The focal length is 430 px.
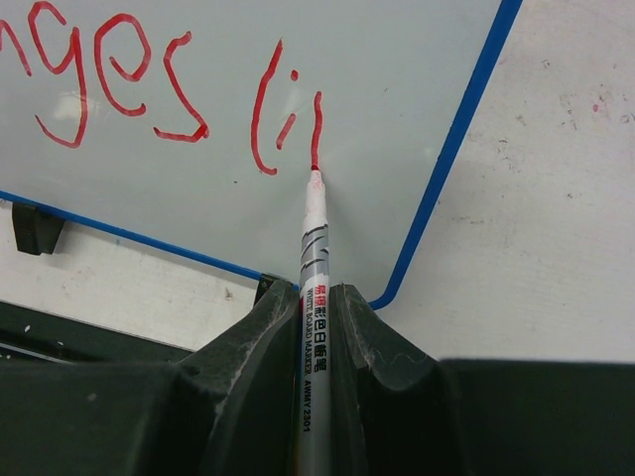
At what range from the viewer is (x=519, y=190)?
0.276m

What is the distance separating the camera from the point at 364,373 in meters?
0.069

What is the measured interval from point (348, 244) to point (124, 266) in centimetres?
14.5

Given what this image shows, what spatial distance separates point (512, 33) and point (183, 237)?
262 mm

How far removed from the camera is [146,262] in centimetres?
26.5

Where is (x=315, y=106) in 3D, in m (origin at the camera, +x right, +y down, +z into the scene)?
(-0.001, -0.052, 0.171)

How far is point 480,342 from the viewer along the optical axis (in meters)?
0.259

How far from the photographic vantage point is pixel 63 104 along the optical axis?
201 millimetres

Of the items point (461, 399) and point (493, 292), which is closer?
point (461, 399)

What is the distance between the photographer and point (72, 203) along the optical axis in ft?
0.788

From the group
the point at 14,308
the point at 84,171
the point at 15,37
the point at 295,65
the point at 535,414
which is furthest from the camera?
the point at 14,308

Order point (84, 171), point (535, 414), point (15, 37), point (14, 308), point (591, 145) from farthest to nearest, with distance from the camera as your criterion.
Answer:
point (591, 145), point (14, 308), point (84, 171), point (15, 37), point (535, 414)

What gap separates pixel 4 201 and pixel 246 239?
169mm

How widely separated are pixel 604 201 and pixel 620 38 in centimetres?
12.3

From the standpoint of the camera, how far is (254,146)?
0.190 m

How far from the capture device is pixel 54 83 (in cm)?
19.5

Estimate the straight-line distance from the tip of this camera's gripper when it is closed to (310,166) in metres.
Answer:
0.063

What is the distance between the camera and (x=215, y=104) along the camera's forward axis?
18.2cm

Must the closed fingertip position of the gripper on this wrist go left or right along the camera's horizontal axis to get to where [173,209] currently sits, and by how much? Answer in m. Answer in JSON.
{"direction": "left", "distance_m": 0.074}

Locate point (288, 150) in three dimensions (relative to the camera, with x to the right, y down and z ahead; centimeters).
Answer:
(-1.3, -3.8, 18.7)

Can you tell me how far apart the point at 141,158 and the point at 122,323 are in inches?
4.24

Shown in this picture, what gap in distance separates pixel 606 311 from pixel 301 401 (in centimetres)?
24.2

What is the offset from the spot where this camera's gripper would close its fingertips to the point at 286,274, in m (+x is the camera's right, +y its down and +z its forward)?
(-0.015, 0.001, 0.083)

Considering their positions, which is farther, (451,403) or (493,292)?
(493,292)

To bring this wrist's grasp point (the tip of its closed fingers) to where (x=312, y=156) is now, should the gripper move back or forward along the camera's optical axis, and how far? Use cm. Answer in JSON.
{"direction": "forward", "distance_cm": 3.6}

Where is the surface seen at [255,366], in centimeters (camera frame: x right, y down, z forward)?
(-1.1, 2.2, 7.4)

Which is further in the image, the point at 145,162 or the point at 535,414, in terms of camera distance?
the point at 145,162
